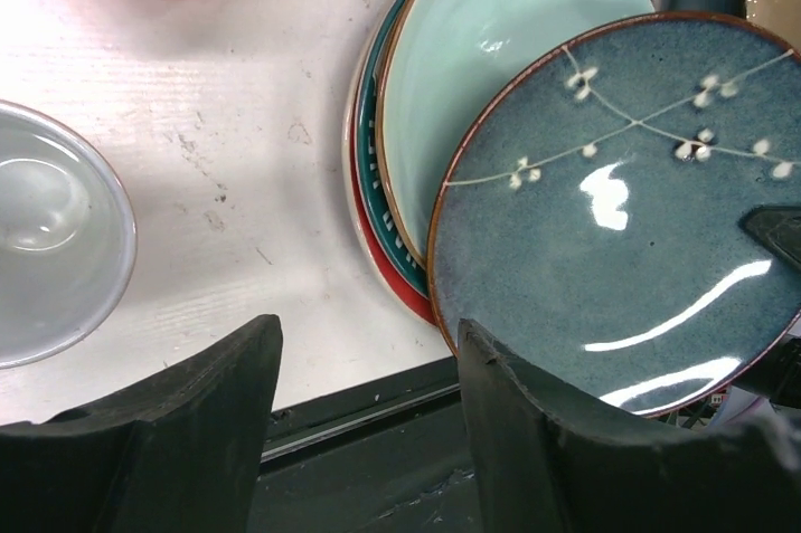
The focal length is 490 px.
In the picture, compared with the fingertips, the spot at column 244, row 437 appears lower.
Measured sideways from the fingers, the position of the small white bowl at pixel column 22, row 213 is 13.9 cm left.
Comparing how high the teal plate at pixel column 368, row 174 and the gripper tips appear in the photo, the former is higher.
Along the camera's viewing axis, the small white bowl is 19.0 cm out.
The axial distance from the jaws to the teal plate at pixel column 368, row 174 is 9.3 cm.
